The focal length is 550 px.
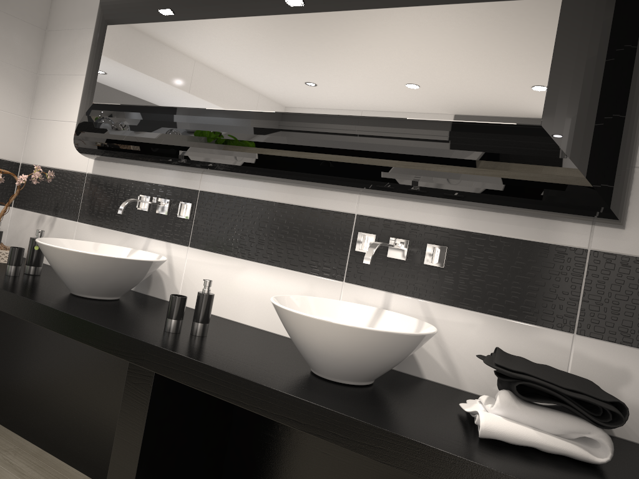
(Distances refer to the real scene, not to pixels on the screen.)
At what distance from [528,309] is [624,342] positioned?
0.96ft

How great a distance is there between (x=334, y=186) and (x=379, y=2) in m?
0.70

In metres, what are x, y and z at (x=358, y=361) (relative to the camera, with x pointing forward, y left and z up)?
(1.65, -0.12, -0.42)

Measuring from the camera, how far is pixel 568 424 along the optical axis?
55.5 inches

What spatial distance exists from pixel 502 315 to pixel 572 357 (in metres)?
0.25

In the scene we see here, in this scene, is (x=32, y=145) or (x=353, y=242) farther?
(x=32, y=145)

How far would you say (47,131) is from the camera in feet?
10.9

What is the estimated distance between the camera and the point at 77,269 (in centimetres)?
227

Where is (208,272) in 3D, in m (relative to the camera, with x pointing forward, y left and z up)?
(2.58, 0.52, -0.24)

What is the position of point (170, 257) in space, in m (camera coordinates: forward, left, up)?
(2.71, 0.73, -0.18)

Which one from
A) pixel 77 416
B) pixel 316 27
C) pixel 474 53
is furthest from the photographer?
pixel 77 416

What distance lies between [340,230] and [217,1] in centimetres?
113

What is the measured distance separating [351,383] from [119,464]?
823 mm

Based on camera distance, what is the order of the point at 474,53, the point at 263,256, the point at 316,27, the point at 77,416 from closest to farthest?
the point at 474,53 < the point at 316,27 < the point at 263,256 < the point at 77,416

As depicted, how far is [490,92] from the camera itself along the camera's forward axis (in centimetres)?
175

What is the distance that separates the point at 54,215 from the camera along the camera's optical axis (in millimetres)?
3208

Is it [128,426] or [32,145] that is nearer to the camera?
[128,426]

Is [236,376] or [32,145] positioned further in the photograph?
[32,145]

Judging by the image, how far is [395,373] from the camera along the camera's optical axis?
2.02m

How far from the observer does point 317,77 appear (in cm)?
208

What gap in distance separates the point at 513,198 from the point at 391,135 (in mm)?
457

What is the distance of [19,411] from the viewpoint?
2.87m

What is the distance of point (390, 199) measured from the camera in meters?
2.16
